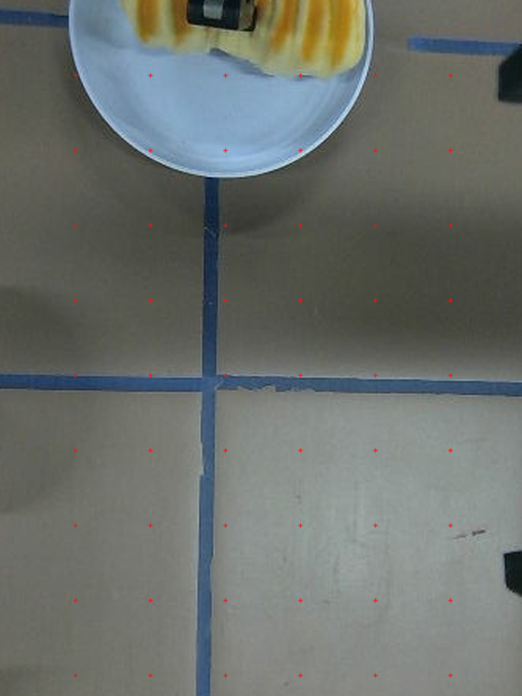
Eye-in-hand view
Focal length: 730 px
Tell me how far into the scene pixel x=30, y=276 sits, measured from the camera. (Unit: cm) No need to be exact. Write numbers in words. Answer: Forty-nine centimetres.
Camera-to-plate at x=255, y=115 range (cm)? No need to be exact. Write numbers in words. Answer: Fifty-one centimetres.
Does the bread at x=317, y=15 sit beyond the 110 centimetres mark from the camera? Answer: No.
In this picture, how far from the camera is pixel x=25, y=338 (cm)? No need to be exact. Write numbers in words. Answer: Forty-nine centimetres.
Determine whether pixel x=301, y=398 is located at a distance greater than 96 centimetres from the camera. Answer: No.
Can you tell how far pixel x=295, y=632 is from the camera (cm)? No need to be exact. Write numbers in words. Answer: Fifty centimetres.
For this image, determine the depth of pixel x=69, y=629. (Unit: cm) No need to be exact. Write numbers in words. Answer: Forty-eight centimetres.
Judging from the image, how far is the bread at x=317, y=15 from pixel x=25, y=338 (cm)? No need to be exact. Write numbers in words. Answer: Twenty-eight centimetres.
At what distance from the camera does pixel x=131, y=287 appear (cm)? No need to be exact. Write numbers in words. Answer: Fifty centimetres.
